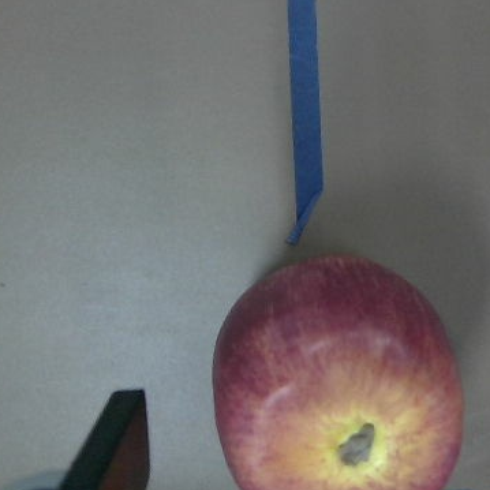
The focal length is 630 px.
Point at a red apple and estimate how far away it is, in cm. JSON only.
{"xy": [339, 395], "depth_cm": 16.9}
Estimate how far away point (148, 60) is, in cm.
22.0
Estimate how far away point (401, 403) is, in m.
0.17
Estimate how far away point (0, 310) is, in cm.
23.1
